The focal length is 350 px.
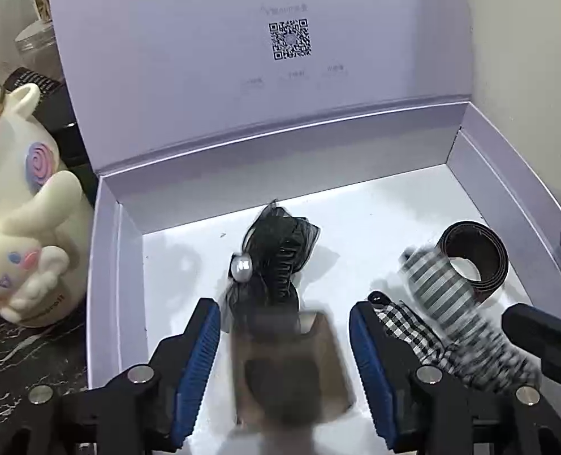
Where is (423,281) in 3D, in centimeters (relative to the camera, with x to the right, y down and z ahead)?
(6.7, 2.5, 15.1)

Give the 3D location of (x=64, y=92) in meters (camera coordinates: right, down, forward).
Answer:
(-0.150, -0.092, 0.192)

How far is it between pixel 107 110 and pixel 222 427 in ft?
0.529

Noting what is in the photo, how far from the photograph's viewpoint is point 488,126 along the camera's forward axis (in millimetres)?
172

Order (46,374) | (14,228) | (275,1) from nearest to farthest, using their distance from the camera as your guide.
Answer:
(14,228) → (275,1) → (46,374)

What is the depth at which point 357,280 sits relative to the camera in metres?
0.181

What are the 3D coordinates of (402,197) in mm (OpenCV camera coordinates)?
(78, -19, 210)

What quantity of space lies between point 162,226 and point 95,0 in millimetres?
135

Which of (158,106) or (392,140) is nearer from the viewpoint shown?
(158,106)

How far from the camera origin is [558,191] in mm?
169

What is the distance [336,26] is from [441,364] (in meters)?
0.166

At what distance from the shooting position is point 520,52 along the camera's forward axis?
0.142m

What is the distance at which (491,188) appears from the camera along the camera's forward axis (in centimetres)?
18.3

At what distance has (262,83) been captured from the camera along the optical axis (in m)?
0.157

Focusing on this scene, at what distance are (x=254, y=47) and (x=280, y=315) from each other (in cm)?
12.4

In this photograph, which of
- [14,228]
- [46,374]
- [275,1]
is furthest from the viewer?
[46,374]

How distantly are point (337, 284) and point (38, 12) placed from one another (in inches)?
13.37

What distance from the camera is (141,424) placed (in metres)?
0.061

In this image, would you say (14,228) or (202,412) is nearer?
(14,228)

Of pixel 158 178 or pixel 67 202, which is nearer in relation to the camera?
pixel 67 202

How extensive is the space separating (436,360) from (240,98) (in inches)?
5.98

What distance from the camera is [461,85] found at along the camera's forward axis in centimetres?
17.6

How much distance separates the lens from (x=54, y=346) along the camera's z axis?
6.66 inches
